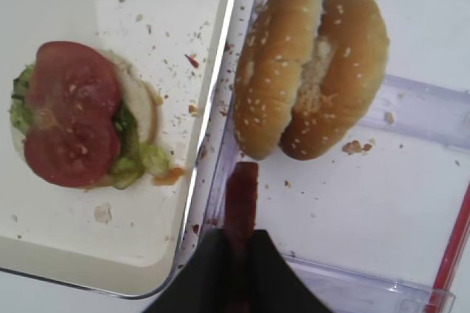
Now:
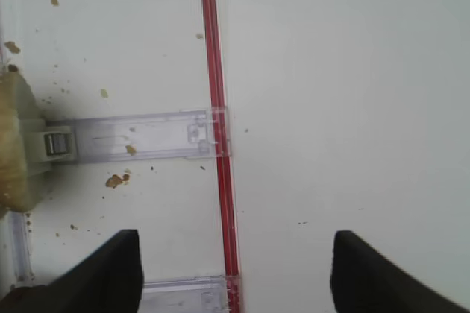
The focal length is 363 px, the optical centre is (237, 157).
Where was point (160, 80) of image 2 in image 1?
[454, 47]
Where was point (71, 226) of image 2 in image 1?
[285, 183]
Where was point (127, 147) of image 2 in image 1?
[386, 114]
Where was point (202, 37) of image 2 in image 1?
out of view
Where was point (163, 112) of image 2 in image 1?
[441, 86]
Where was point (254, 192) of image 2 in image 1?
out of view
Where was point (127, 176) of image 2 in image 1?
[368, 147]
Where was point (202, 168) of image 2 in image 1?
[457, 163]
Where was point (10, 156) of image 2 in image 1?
[366, 95]
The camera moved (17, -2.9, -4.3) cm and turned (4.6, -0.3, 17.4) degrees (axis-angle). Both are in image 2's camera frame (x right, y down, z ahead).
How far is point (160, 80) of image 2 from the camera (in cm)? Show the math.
Match in image 1: (454, 47)
Lens distortion: small
Without the rotation = (454, 47) rotated by (-4.6, 0.3, -17.4) degrees = (413, 19)
Parallax in x = 413 - 160 = 253 px
Pixels from centre = 413 - 237 = 176 px
Depth = (focal length * move right - pixels from centre * move ahead) / parallax = (363 * 17 - 176 * (-4.3)) / 253 = (6171 - (-756.8)) / 253 = 6927.8 / 253 = 27.4 cm
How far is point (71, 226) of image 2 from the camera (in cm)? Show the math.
Match in image 1: (285, 183)
Lens distortion: small
Without the rotation = (285, 183) rotated by (-4.6, 0.3, -17.4) degrees = (297, 196)
Parallax in x = 297 - 71 = 226 px
Pixels from centre = 297 - 237 = 60 px
Depth = (focal length * move right - pixels from centre * move ahead) / parallax = (363 * 17 - 60 * (-4.3)) / 226 = (6171 - (-258)) / 226 = 6429 / 226 = 28.4 cm
